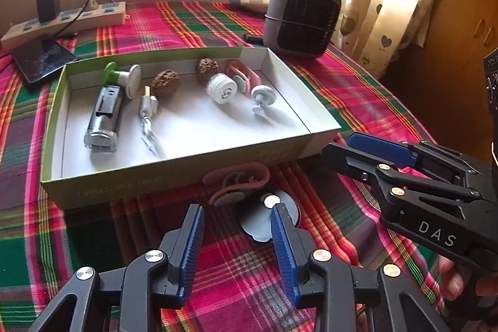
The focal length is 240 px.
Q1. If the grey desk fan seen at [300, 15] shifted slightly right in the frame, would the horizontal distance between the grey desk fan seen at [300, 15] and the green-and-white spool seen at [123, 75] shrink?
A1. No.

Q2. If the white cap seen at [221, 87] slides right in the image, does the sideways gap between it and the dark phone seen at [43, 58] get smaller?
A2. No.

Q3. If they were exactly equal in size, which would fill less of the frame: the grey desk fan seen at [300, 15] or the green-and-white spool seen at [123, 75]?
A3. The grey desk fan.

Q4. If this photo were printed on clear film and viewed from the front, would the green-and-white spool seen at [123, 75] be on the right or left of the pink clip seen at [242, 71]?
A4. Left.

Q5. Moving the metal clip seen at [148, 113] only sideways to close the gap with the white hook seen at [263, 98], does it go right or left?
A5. Right.

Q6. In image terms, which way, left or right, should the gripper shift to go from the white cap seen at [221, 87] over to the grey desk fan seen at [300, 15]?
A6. Right.

